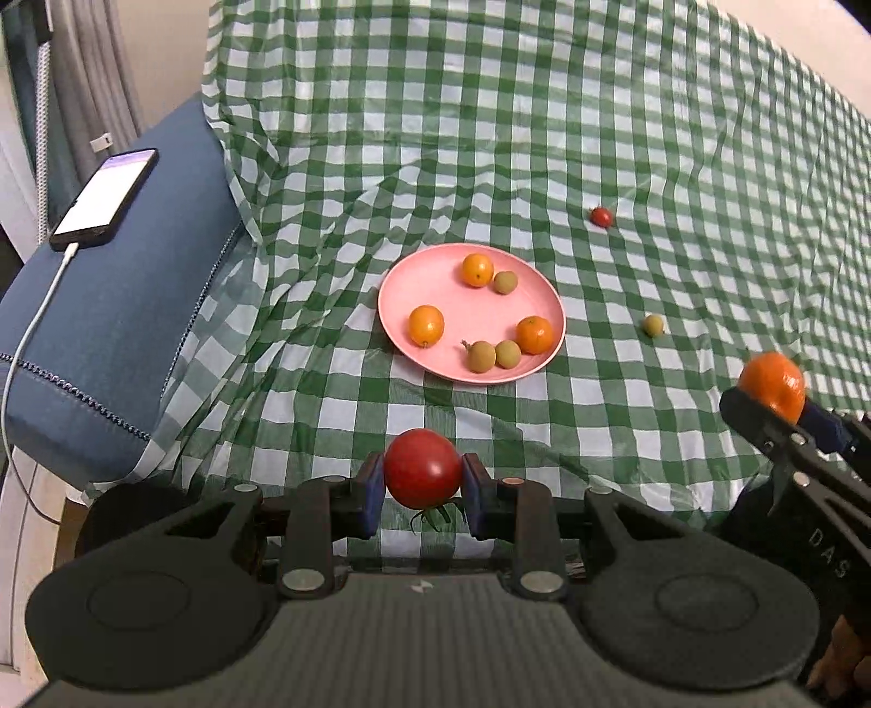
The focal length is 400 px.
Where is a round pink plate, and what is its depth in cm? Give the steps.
Position in the image: (428, 276)
Edges: (382, 284), (561, 343)
Size in the image = sqrt((561 - 382)^2 + (343 - 284)^2) = 188 px
Actual size: about 19.8 cm
Depth = focal length * actual size / size in the image = 400 * 19.8 / 188 = 42.1 cm
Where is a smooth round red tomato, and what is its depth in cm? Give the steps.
Position in the image: (422, 463)
Edges: (419, 429), (426, 508)
Size in the image = sqrt((426 - 419)^2 + (508 - 429)^2) = 79 px
Actual size: about 2.9 cm
Depth = focal length * actual size / size in the image = 400 * 2.9 / 79 = 14.7 cm
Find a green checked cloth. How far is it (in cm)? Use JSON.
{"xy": [379, 134], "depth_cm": 57.1}
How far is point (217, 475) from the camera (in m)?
0.304
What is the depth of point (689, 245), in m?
0.543
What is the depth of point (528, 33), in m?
0.494
